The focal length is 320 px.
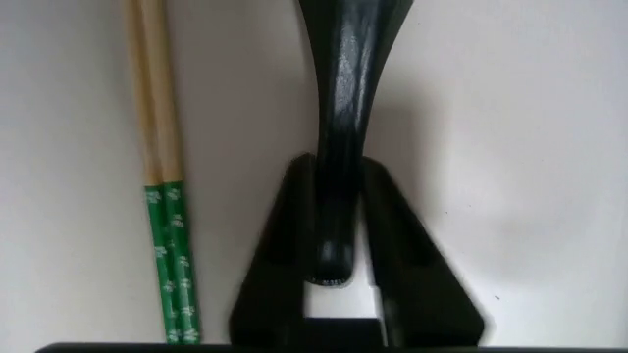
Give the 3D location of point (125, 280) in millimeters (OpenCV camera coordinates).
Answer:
(-87, 48, 146)

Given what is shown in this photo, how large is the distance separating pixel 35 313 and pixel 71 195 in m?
0.063

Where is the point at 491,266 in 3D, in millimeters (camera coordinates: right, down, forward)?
(83, 42, 147)

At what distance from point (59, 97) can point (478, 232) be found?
184 millimetres

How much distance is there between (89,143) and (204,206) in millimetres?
54

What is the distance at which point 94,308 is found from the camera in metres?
0.149

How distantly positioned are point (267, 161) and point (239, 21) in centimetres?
5.5

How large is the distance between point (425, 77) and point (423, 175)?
0.128 feet

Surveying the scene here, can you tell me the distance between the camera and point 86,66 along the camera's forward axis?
4.83 inches

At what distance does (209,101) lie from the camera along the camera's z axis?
0.127 m

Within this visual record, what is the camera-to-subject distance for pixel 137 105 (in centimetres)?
12.5

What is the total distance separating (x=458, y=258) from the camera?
0.144m

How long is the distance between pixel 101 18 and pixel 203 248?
0.101 meters

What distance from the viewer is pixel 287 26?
0.122m

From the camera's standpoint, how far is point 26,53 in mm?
119

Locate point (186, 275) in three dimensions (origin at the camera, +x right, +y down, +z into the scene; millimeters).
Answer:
(-55, 44, 140)

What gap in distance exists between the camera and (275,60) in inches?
4.90

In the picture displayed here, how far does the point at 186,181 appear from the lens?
0.135 m
